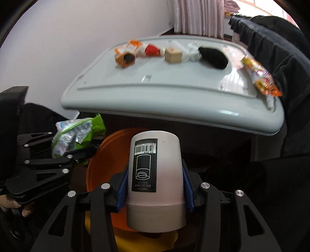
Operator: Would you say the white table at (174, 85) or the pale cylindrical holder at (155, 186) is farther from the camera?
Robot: the white table
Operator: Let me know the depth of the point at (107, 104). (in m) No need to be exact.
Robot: 0.23 m
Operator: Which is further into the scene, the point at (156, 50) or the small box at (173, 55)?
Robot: the point at (156, 50)
